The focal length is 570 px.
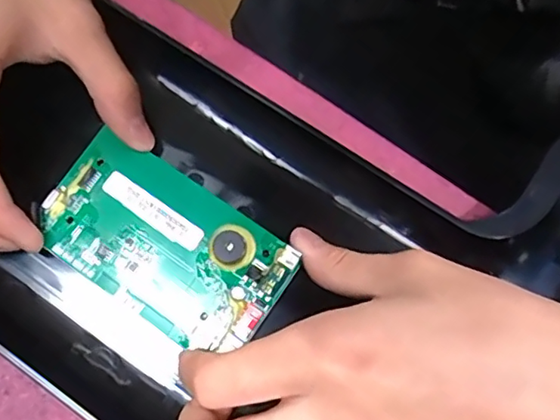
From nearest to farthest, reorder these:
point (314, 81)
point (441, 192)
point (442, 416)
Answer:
point (442, 416) < point (441, 192) < point (314, 81)

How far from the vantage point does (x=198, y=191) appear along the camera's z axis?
0.810ft

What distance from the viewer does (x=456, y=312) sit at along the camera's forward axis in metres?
0.182

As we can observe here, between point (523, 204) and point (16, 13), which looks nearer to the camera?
point (16, 13)

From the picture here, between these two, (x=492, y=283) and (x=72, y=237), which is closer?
(x=492, y=283)

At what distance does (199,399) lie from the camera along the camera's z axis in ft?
0.621

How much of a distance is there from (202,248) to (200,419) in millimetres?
71

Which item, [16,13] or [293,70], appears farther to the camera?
[293,70]

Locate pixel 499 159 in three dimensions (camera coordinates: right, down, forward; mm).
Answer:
(149, -34, 394)

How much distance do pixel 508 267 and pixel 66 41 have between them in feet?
0.673

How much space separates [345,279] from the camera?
8.75 inches

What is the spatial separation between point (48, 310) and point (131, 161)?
74 mm

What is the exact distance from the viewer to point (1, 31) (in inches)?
8.03

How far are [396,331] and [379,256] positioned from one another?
44 millimetres

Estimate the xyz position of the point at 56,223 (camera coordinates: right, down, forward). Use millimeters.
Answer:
(-97, 6, 240)

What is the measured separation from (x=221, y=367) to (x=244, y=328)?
0.134ft

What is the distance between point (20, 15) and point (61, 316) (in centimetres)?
12.3

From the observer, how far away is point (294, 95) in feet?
0.891

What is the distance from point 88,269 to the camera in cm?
23.8

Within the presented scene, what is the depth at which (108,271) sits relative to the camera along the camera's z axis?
237mm

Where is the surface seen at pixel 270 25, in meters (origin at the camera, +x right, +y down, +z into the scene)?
(-0.008, -0.166, 0.509)

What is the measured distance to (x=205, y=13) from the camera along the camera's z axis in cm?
68.3

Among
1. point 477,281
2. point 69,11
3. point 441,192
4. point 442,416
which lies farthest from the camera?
point 441,192
